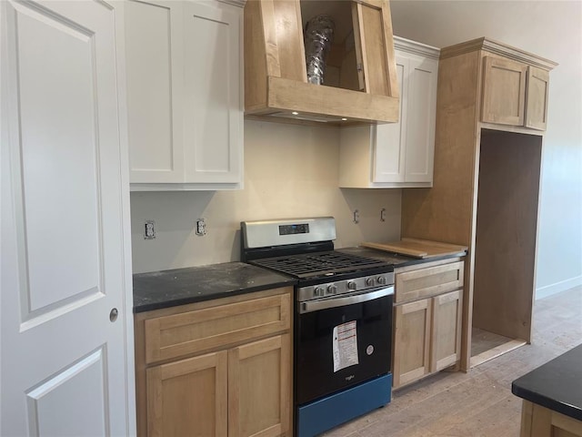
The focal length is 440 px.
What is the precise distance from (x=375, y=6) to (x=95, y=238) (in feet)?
6.53

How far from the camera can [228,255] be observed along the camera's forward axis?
2604 millimetres

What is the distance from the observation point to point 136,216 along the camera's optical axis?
2.26 m

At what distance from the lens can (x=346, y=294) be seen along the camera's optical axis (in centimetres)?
235

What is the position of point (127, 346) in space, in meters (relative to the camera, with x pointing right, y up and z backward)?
(-0.63, -0.50, -1.70)

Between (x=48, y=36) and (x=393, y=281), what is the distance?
207cm

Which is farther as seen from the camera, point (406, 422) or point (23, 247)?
point (406, 422)

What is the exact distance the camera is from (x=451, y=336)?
304 centimetres

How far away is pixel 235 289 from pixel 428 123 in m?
1.94

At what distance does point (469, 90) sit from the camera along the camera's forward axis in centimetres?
294

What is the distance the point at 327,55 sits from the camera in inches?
108

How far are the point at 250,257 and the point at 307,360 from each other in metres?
0.70

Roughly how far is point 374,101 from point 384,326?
4.28 feet

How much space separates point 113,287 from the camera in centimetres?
163

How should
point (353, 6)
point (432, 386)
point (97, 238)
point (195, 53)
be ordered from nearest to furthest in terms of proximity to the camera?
point (97, 238)
point (195, 53)
point (353, 6)
point (432, 386)

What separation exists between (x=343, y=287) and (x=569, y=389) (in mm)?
1350

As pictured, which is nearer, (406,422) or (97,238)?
(97,238)

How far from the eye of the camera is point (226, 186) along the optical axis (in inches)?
88.7

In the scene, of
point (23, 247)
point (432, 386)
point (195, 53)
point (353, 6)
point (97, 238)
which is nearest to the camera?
point (23, 247)

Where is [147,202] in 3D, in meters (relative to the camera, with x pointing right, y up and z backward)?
(-0.75, 0.08, -2.29)

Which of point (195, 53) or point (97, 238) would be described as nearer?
point (97, 238)

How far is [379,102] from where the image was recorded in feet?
8.25

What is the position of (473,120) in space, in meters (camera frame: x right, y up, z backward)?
(1.22, 0.66, -2.93)
